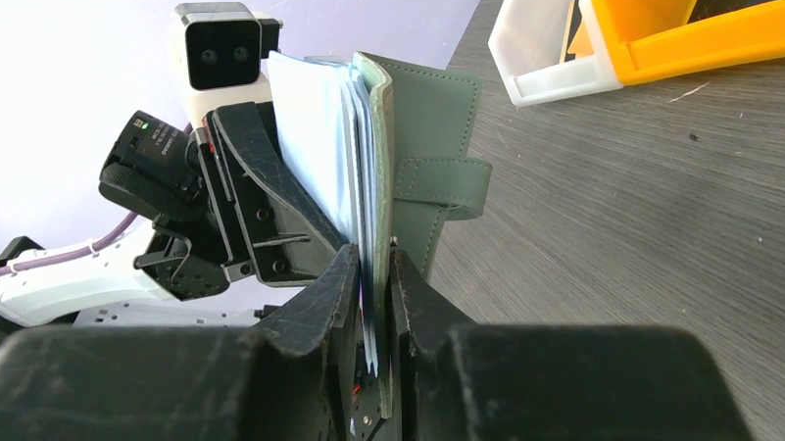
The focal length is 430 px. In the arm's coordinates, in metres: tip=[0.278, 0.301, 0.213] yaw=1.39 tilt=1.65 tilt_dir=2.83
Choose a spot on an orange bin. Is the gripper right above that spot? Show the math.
Orange bin: at (662, 46)
Where the gripper would land: (705, 387)
Error right in the picture ≈ 0.103 m (measured in the arm's xy plane; from this camera angle, the point appears left of the landing spot)
Error up in the picture ≈ 0.161 m
Picture right, in the arm's axes = (cos(yaw), sin(yaw)) = (cos(1.39), sin(1.39)) = (0.180, 0.984)
Picture up, in the arm's axes = (-sin(yaw), cos(yaw)) = (-0.984, 0.180)
Move = error right × picture right + error up × picture up = 0.103 × (0.180, 0.984) + 0.161 × (-0.984, 0.180) = (-0.140, 0.130) m
New position = tip + move = (0.278, 0.301) + (-0.140, 0.130) = (0.138, 0.431) m
Length of the move = √((-0.140)² + 0.130²) = 0.191 m
Lined up (within 0.02 m)? 0.191 ≥ 0.02, so no
